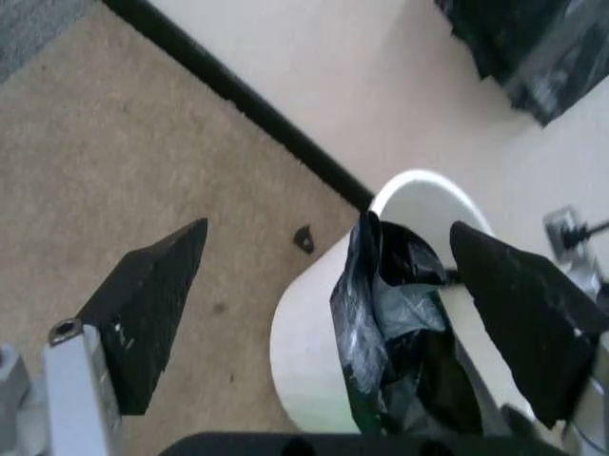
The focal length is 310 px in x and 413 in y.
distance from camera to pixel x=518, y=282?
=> Around 0.089 m
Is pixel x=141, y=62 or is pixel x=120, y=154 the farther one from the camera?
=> Pixel x=141, y=62
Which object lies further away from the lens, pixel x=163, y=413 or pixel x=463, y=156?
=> Pixel x=463, y=156
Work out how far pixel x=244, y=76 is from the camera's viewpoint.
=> Around 0.588 m
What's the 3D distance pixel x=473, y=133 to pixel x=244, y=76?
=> Around 0.433 m
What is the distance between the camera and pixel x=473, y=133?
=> Around 0.551 m
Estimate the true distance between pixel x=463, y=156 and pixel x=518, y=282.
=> Around 0.562 m
